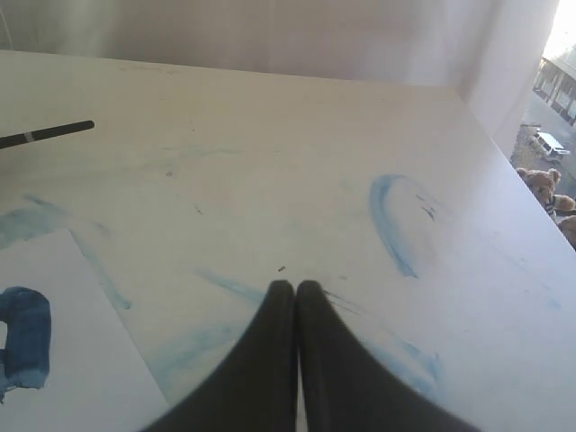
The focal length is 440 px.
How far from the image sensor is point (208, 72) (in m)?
0.704

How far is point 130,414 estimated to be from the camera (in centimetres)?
25.6

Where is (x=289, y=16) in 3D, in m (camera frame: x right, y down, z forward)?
(0.003, -0.300, 0.744)

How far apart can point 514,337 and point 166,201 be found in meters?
0.312

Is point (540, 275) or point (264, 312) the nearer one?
point (264, 312)

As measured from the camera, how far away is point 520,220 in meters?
0.446

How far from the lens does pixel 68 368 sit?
10.85 inches

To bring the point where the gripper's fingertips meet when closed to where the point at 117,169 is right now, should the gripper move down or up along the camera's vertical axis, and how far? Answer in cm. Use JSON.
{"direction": "up", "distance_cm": 6.1}

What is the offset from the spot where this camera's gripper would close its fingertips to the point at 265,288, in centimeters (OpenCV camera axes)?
(-1.9, 3.7, 22.2)

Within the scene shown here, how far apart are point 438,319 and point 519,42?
0.632m

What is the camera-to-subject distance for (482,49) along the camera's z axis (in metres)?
0.780

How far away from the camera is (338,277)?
358 mm

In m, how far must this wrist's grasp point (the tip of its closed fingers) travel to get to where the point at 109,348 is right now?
0.215

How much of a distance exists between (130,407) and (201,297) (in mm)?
89

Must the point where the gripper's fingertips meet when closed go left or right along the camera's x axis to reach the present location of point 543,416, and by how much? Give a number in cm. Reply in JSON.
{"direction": "right", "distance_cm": 15.6}

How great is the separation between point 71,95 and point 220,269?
0.383 metres

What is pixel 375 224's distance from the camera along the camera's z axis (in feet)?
1.378

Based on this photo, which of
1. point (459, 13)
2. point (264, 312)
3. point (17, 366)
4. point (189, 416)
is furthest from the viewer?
point (459, 13)

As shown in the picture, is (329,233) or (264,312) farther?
(329,233)

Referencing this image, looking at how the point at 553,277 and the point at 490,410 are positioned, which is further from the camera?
the point at 553,277

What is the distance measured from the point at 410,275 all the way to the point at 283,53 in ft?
1.742

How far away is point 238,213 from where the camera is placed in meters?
0.414

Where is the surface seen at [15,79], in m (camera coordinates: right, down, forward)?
(-0.376, -0.162, 0.620)

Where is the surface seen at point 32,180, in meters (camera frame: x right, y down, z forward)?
(-0.245, -0.015, 0.431)

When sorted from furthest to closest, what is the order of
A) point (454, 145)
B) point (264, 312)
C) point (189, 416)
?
point (454, 145) → point (264, 312) → point (189, 416)

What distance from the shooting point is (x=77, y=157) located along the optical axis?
47.2 cm

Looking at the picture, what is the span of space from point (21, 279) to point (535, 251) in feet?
1.407
